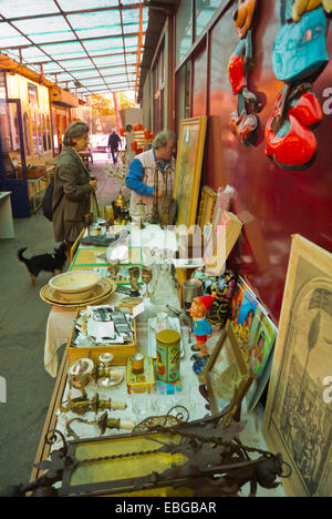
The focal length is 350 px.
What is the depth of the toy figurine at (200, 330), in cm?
144.6
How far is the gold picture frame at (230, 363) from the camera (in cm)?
120.9
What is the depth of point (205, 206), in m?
2.371
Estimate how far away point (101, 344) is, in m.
1.493
